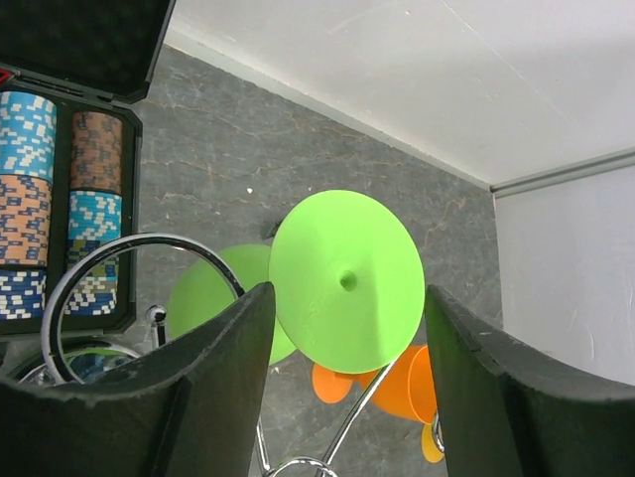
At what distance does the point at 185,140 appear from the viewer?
0.508m

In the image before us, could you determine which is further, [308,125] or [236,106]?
[308,125]

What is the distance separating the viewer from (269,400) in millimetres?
520

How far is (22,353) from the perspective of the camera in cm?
37.0

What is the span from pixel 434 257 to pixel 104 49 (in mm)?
592

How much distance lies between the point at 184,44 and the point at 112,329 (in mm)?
342

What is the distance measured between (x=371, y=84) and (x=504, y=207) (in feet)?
1.748

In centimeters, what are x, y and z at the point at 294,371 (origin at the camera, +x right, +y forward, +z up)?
(-2.8, 54.8, -16.8)

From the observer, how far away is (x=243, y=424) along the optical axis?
10.8 centimetres

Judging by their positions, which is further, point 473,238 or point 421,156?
point 473,238

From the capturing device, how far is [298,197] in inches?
23.57

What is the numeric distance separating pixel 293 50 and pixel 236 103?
0.340 ft

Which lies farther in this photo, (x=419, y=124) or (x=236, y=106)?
(x=419, y=124)

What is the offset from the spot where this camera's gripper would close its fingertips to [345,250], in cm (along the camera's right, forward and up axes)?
(0.0, 2.8, 1.4)

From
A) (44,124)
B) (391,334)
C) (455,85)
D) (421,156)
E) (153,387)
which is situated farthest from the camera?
(421,156)

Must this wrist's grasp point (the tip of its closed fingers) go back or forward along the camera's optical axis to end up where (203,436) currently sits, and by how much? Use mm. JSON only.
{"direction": "back", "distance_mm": 68}

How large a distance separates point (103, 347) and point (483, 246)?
29.46 inches

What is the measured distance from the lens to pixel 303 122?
24.68 inches

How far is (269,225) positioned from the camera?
0.560 m

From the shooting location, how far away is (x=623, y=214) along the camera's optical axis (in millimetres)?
787

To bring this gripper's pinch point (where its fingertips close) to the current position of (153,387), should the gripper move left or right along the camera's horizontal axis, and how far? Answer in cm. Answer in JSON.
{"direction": "left", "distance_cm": 3.7}

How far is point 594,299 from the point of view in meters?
0.803

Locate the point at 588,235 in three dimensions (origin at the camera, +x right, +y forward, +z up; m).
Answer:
(0.559, 0.831, 0.007)

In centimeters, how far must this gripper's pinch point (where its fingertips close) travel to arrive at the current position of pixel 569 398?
10.2

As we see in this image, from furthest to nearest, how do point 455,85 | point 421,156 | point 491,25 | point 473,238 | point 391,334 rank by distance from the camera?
point 473,238
point 421,156
point 455,85
point 491,25
point 391,334

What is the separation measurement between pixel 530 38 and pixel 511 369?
57.6 cm

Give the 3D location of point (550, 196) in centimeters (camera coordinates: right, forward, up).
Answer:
(51.8, 90.8, 9.4)
